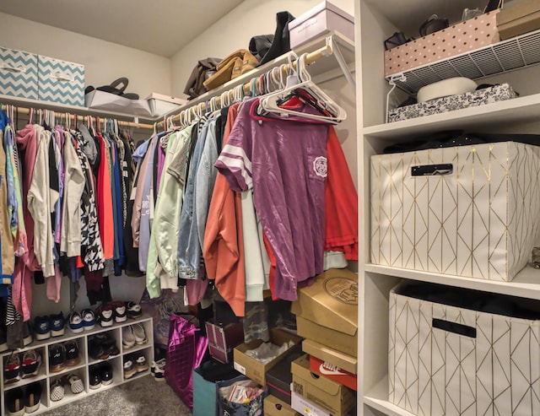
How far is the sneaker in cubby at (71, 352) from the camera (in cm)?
212.7
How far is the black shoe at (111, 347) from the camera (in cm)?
222.9
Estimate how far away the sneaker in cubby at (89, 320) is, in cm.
217.0
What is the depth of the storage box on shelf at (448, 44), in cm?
88.0
